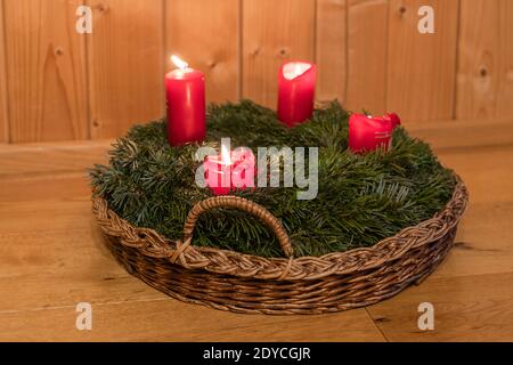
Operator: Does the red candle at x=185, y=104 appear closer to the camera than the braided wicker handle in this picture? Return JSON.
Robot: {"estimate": false}
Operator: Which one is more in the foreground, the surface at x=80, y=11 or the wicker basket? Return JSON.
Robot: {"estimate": "wicker basket"}
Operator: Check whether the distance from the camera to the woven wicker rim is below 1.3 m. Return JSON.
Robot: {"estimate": false}
